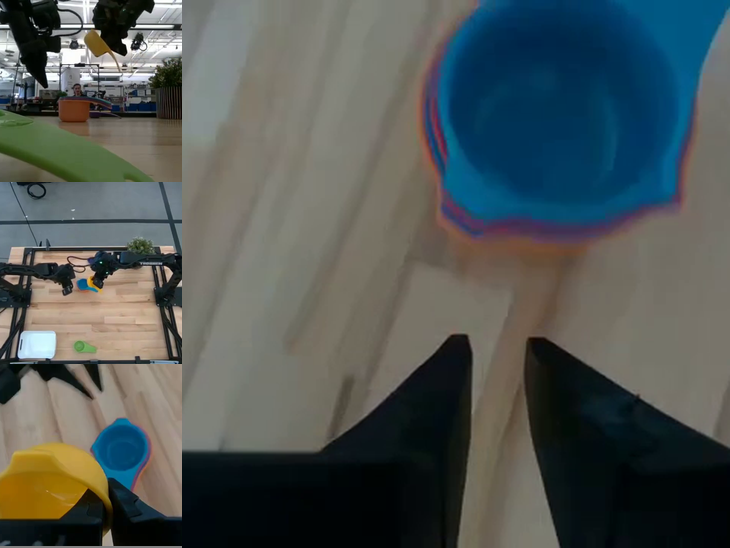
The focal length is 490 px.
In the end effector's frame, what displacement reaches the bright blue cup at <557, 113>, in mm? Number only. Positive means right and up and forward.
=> +22, +51, +83
